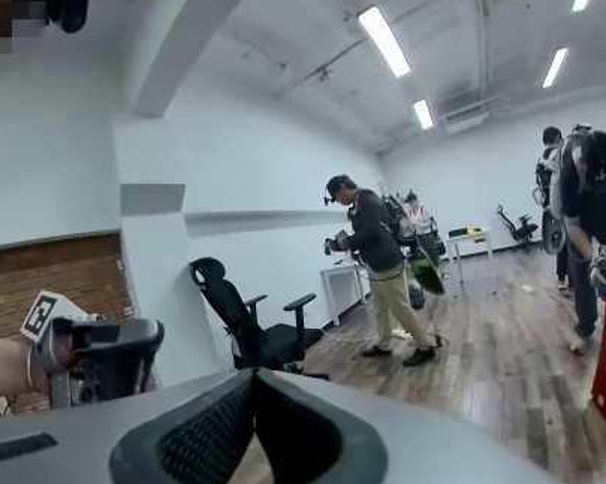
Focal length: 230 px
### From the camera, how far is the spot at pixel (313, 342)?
1.45 m

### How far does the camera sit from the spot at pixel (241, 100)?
2.24 m

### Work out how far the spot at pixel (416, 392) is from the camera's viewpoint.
1.24 m

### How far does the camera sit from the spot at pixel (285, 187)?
2.46 m

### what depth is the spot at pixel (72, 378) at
0.14 m

